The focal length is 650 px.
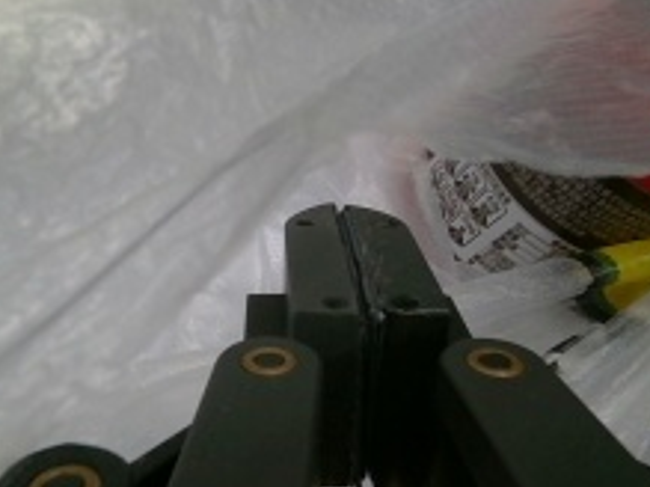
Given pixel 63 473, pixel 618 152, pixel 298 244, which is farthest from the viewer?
pixel 618 152

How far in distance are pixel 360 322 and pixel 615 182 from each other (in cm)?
7.5

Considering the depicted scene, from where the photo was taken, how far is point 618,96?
0.124 metres

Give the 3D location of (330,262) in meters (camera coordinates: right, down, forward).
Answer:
(0.001, 0.003, 0.089)

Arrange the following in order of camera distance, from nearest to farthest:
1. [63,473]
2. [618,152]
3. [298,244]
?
1. [63,473]
2. [298,244]
3. [618,152]

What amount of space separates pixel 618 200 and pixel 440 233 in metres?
0.046

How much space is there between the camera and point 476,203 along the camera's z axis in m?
0.154

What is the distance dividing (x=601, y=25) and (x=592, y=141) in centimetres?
2.1

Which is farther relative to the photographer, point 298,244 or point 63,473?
point 298,244

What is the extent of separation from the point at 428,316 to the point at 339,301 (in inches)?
0.43

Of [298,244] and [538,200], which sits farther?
[538,200]

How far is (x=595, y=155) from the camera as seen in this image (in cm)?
12.9

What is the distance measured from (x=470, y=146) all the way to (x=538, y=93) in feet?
0.069

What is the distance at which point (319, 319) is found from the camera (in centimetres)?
7.8

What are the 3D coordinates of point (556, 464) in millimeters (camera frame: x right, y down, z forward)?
(20, 19, 58)

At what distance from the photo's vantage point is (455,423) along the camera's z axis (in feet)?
0.225

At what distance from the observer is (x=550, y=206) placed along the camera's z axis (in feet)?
0.460

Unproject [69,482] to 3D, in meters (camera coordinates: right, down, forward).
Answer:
(-0.022, 0.021, 0.054)

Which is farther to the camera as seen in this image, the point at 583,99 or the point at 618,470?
the point at 583,99

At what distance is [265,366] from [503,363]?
0.028m

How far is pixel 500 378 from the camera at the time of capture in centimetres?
7.1

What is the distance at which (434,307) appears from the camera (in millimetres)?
80

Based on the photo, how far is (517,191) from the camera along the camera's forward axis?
0.472 ft
